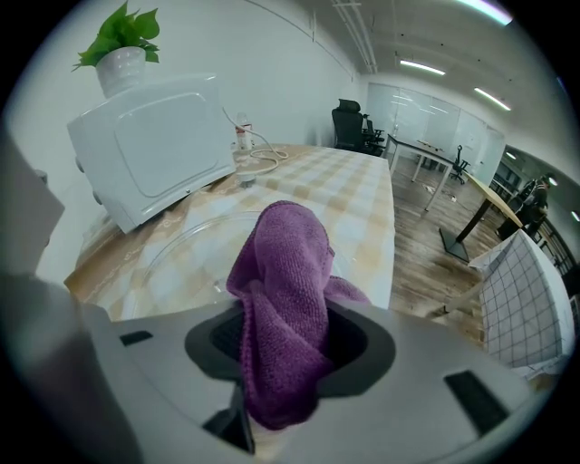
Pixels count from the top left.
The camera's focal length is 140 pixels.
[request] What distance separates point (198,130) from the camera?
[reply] 21.4 cm
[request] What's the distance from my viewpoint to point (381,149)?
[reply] 170.3 cm
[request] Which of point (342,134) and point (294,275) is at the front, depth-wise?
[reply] Point (294,275)
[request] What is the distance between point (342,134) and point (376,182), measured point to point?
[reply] 173.2 cm
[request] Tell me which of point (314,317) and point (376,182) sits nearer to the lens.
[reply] Point (314,317)
